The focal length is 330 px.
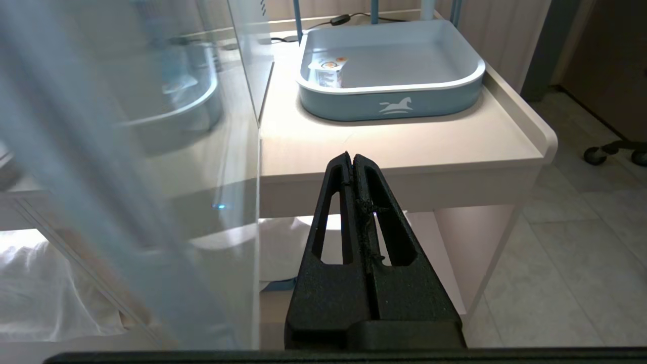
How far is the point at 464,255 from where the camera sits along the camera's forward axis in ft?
2.57

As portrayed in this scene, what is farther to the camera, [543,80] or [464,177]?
[543,80]

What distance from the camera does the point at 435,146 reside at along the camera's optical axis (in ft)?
1.62

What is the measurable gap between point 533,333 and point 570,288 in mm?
267

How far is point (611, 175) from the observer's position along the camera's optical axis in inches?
63.54

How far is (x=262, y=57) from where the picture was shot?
2.082 ft

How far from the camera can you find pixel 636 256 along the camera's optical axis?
4.301 ft

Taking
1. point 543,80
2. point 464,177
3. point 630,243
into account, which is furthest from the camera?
point 543,80

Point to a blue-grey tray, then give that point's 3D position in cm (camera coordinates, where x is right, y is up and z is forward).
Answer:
(388,103), at (11.0, 13.1, 54.1)

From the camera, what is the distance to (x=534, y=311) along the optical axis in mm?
1181

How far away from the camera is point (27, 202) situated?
1.712ft

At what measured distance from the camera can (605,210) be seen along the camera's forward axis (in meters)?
1.47

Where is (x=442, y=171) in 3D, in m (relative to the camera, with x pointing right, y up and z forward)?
(0.173, 0.017, 0.469)

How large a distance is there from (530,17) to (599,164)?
1159mm

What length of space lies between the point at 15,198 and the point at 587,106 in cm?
267.9

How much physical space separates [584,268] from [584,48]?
1.50 m

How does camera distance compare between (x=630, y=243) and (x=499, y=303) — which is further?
(x=630, y=243)

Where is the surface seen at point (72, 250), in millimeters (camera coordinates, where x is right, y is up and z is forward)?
(-481, -131, 625)
